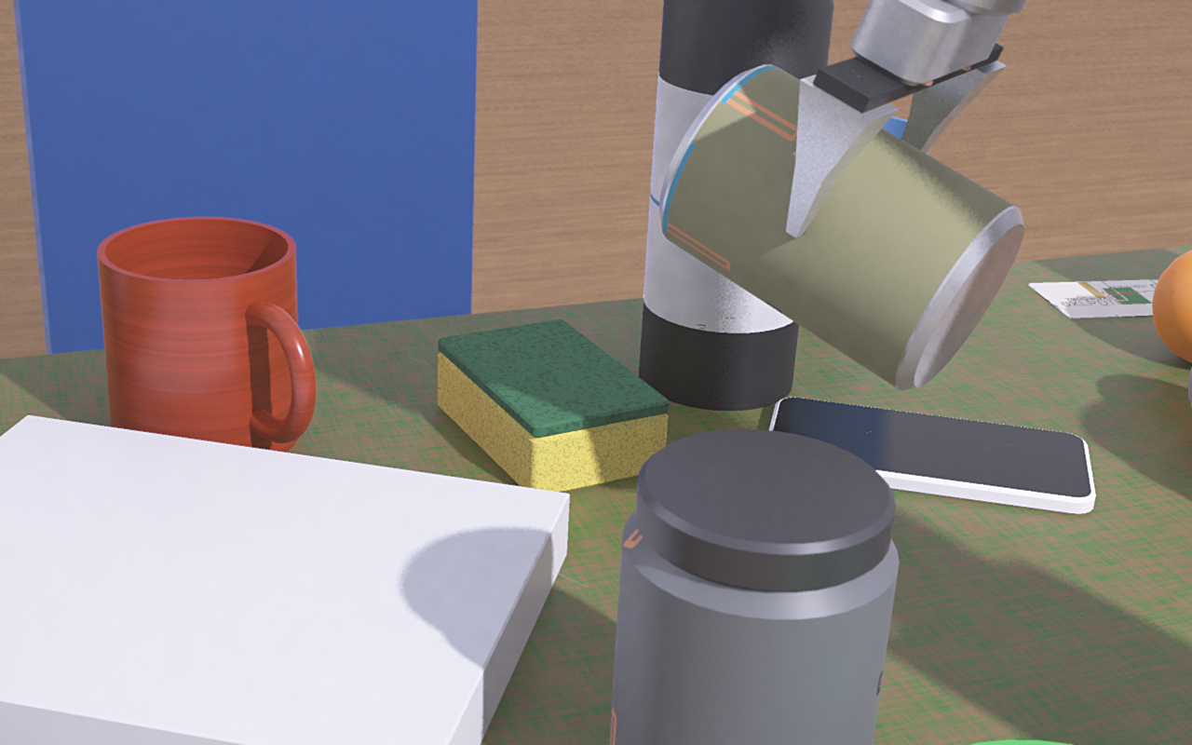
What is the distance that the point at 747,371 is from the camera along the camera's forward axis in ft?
2.481

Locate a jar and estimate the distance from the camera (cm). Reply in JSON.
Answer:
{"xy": [753, 594], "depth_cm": 43.1}

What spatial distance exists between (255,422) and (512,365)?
0.115 metres

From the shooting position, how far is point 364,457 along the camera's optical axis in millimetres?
701

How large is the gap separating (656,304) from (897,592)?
0.203 metres

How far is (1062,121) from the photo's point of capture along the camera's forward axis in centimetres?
380.0

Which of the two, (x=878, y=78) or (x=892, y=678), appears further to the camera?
(x=892, y=678)

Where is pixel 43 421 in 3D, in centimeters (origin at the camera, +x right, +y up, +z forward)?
(-22.4, -2.0, 65.4)

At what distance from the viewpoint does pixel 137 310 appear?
0.651 metres

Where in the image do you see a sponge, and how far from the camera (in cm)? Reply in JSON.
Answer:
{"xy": [550, 405], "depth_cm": 67.7}

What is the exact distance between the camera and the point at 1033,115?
12.609ft

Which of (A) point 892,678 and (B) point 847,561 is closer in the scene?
(B) point 847,561

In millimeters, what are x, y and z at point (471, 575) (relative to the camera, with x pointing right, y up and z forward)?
(-43, -71, 562)

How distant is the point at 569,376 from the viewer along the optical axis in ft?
2.314

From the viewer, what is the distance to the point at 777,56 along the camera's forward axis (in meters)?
0.696

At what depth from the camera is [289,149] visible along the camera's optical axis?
200.7 centimetres

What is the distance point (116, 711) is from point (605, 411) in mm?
257

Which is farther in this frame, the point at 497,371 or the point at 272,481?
the point at 497,371

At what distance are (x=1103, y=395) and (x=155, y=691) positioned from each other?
1.651 ft
